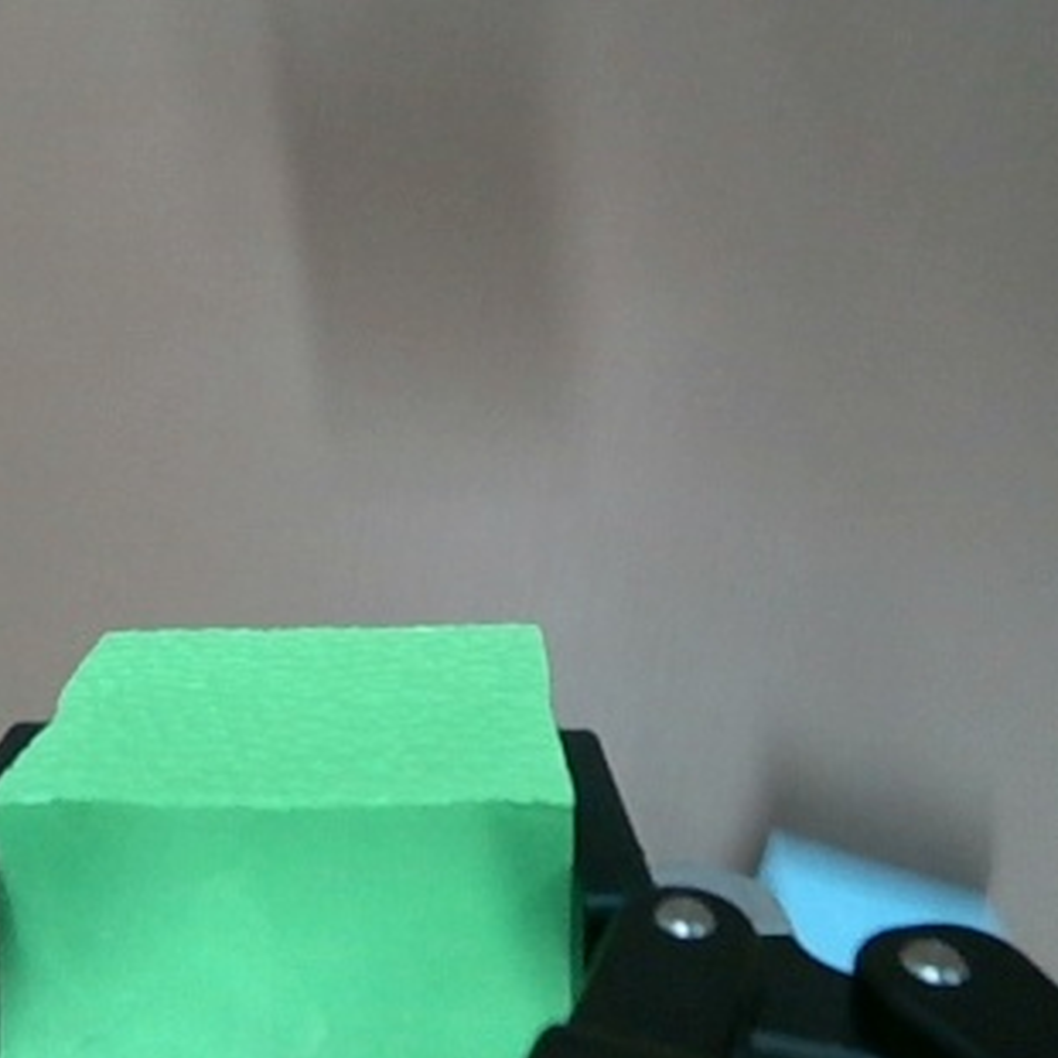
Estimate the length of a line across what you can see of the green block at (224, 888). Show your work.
Physical size ≈ 5.3 cm
Edge pixels: (3, 893), (573, 882)
Apparent size = √((573 − 3)² + (893 − 882)²) = 570 px
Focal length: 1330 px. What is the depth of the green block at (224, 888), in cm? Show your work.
Depth = focal length × physical size / apparent size = 1330 × 5.3 / 570 = 12.4 cm
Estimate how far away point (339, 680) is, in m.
0.151
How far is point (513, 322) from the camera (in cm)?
33.7
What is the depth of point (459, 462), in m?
0.345
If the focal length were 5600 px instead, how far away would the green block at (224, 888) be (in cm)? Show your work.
Depth = focal length × physical size / apparent size = 5600 × 5.3 / 570 = 52.1 cm
